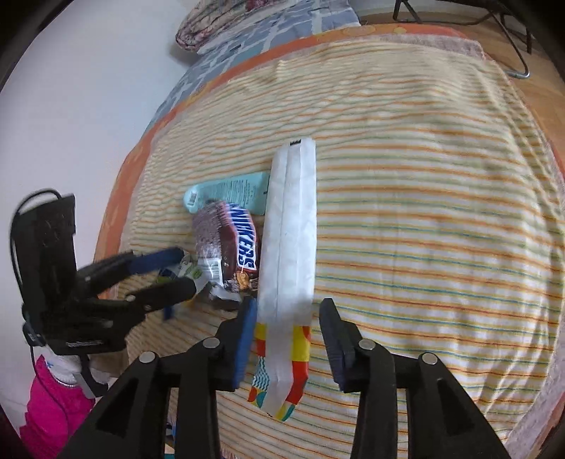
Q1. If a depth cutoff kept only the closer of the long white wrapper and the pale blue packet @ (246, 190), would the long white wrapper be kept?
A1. yes

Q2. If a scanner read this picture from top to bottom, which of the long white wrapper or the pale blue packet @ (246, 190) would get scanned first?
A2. the pale blue packet

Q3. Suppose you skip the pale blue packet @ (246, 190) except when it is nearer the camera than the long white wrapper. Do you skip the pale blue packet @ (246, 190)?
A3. yes

